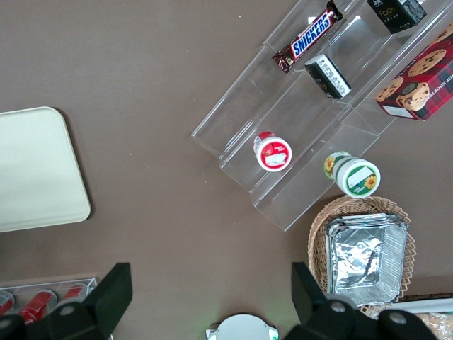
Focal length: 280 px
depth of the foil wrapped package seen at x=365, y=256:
0.595 metres
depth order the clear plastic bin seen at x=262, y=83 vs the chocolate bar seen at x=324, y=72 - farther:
the clear plastic bin
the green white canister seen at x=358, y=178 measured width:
0.051 metres
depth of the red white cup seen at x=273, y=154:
0.391 metres
